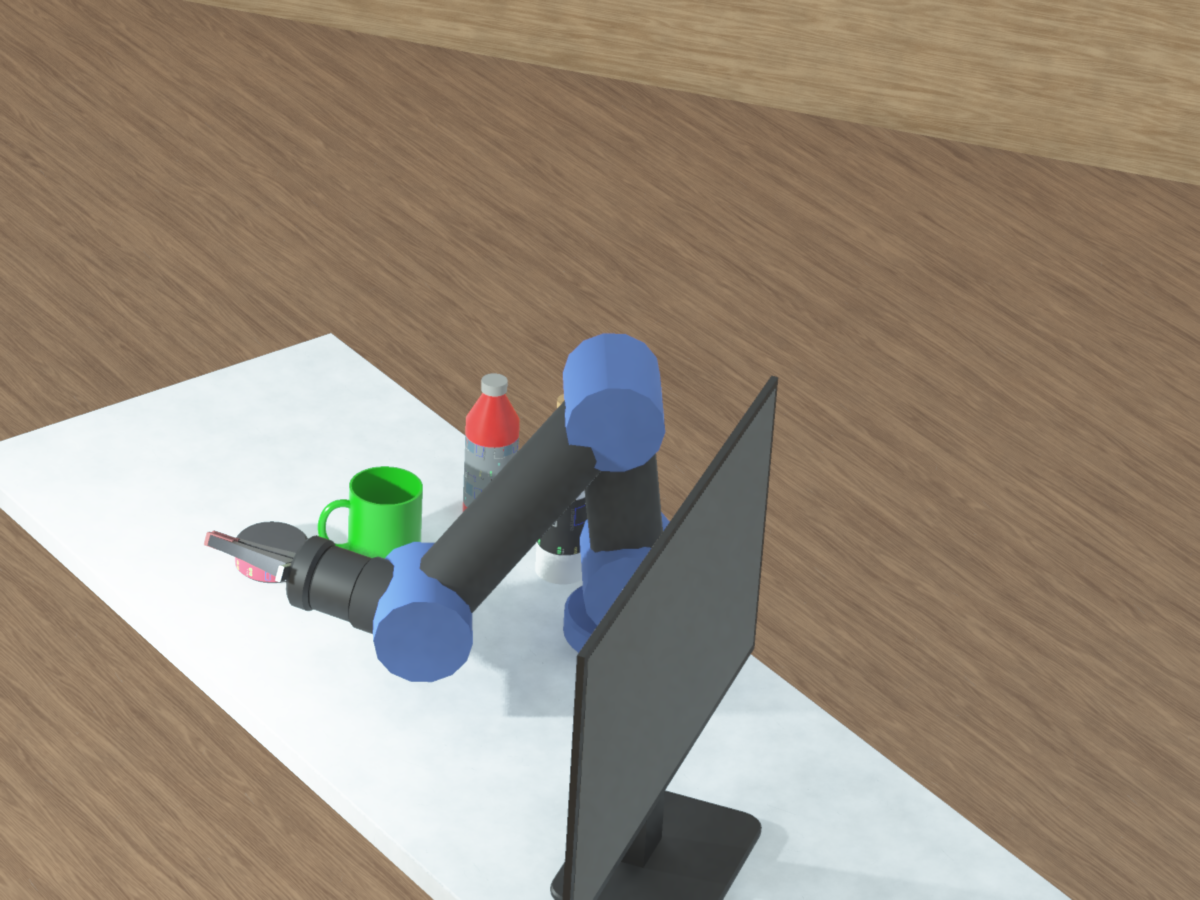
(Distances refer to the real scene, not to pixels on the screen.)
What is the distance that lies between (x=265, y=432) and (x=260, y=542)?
297 mm

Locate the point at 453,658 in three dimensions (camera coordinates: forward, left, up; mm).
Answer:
(4281, 159, -226)

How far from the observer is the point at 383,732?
169.31 inches

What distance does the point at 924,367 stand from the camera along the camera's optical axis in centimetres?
641.7

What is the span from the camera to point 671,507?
602.3 cm

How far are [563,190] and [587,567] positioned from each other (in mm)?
2538

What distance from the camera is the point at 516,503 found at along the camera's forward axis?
14.031 feet

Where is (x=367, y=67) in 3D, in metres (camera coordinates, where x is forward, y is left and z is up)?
(7.226, 0.425, 0.699)

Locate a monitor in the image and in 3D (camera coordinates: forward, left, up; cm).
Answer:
(670, 691), at (400.1, -7.1, -24.4)

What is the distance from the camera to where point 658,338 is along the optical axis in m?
6.452

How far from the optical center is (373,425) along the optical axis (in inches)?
190.33

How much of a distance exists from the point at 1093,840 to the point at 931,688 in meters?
0.393

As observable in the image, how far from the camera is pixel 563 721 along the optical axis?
4.335 m

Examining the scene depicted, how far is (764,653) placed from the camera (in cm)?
570.7

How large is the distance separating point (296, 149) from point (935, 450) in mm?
1396

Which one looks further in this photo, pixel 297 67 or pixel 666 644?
pixel 297 67

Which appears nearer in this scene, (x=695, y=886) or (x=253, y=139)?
(x=695, y=886)

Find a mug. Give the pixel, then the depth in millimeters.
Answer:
[380,511], 4497 millimeters

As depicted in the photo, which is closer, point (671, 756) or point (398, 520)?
point (671, 756)
